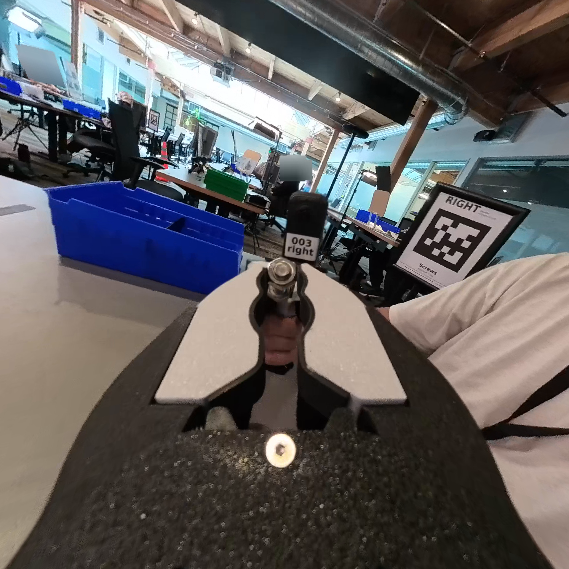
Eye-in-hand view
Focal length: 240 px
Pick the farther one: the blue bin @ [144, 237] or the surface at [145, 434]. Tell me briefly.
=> The farther one is the blue bin @ [144, 237].
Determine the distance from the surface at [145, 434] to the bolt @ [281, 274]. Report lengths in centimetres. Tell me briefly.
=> I get 9.4 cm.
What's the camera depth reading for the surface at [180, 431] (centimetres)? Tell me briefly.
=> It's about 5.5 cm away.
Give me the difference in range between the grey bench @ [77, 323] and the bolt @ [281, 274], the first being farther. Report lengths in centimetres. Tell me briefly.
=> Around 15.0 cm deeper.
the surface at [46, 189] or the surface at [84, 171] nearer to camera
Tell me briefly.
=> It's the surface at [46, 189].
